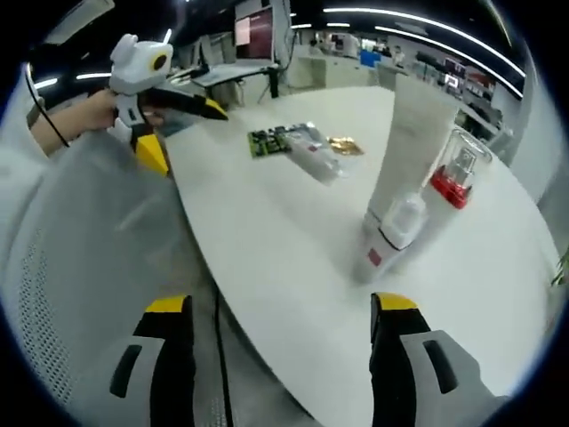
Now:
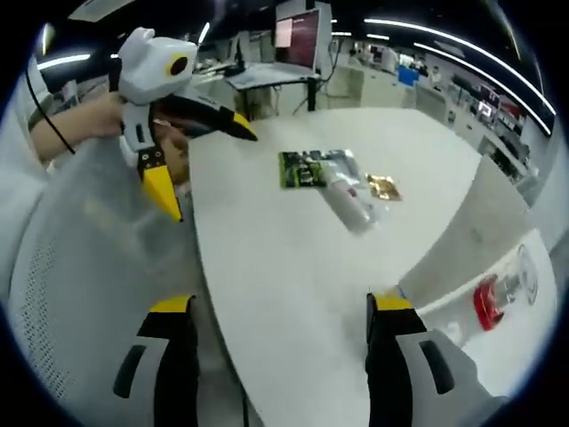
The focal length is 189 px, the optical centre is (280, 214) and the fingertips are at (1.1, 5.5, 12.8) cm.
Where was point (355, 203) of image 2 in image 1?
[318, 156]
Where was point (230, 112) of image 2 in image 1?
[202, 98]
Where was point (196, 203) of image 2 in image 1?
[179, 183]
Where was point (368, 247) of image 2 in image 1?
[337, 193]
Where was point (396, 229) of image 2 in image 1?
[361, 175]
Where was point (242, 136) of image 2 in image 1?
[214, 117]
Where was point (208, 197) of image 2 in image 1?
[190, 177]
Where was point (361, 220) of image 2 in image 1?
[326, 170]
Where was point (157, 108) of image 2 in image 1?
[143, 101]
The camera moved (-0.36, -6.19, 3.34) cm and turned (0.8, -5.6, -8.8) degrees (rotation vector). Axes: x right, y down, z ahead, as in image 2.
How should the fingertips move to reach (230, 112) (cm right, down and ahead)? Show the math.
In image 1: (202, 98)
Lens distortion: too large to triangulate
Depth by eye ≈ 22.0 cm
Right of the camera ≈ -6.7 cm
Down from the camera ≈ -13.6 cm
From the fingertips = (right, down, depth) - fingertips = (-6.7, -13.6, 22.0) - (1.1, 5.5, 12.8) = (-7.8, -19.1, 9.2) cm
Is that point where the fingertips would close? no
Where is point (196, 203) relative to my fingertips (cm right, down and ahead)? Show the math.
In image 1: (179, 183)
Lens distortion: too large to triangulate
Depth by eye ≈ 30.6 cm
Right of the camera ≈ -14.8 cm
Down from the camera ≈ -2.0 cm
From the fingertips = (right, down, depth) - fingertips = (-14.8, -2.0, 30.6) - (1.1, 5.5, 12.8) = (-15.9, -7.5, 17.8) cm
Is that point where the fingertips would close? no
